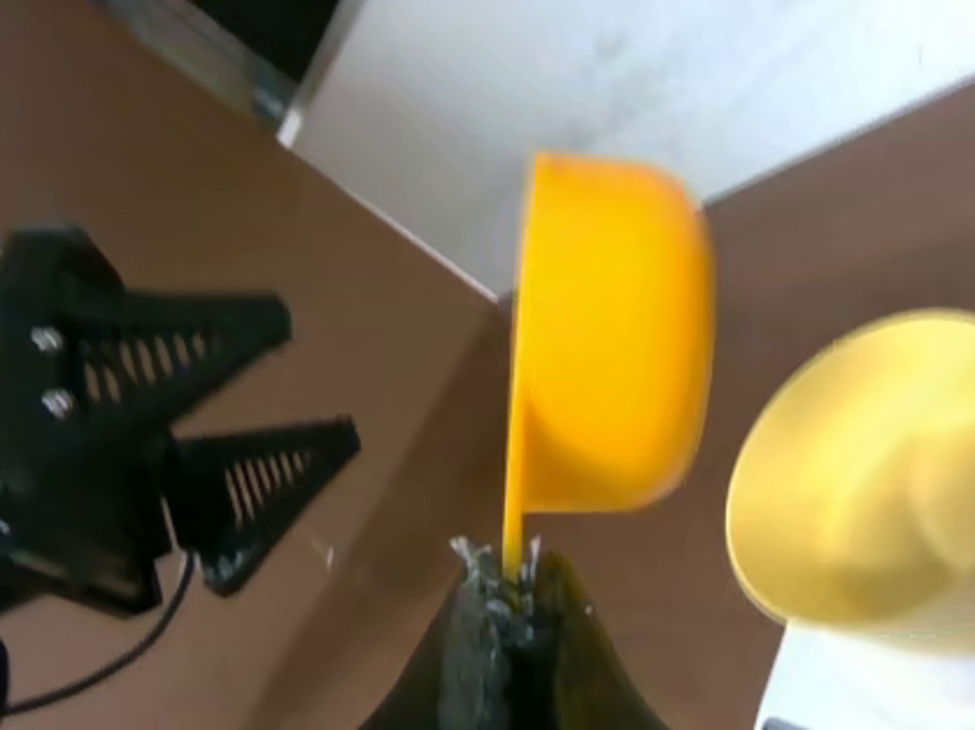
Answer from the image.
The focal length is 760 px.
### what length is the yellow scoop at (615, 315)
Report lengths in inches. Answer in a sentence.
My estimate is 2.0 inches.

